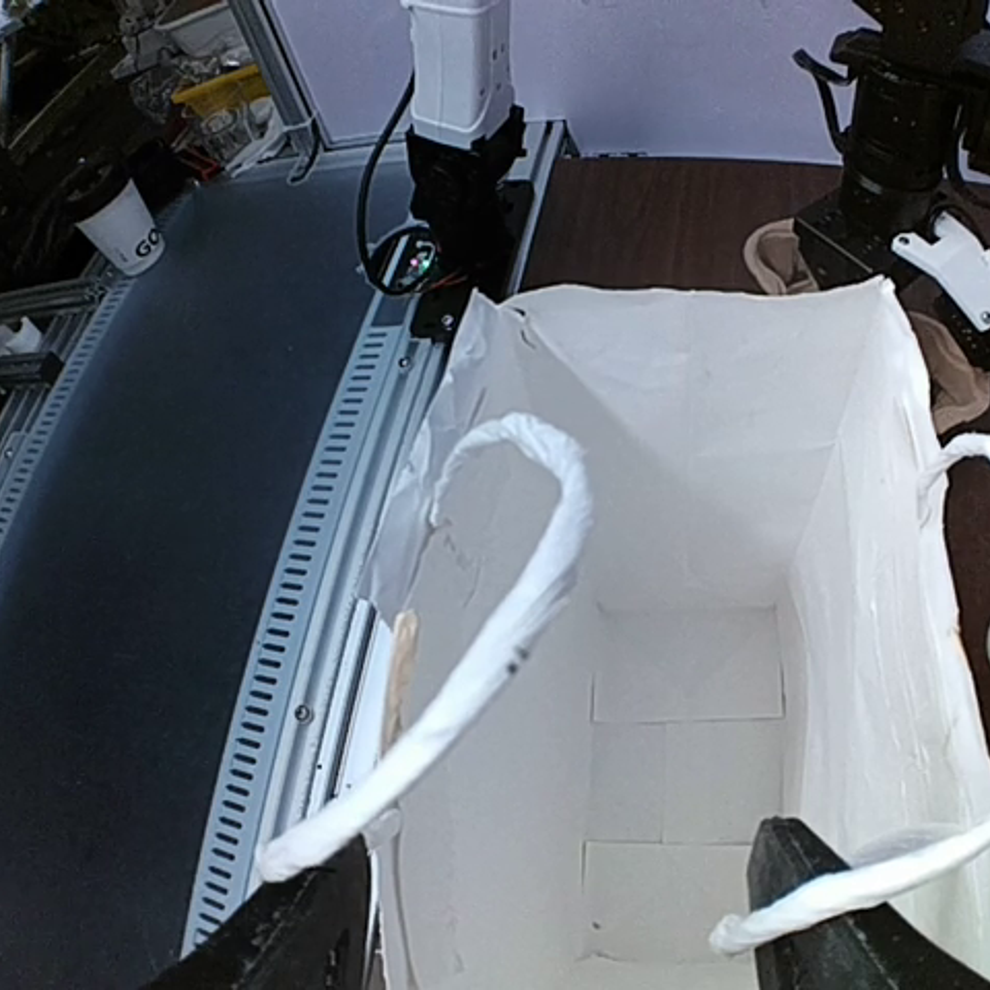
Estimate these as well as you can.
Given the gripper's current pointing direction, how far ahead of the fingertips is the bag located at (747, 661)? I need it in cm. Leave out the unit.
25.4
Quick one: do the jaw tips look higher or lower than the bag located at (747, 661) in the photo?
lower
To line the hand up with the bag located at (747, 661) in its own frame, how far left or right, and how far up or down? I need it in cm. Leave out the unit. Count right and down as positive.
[11.3, 16.0]
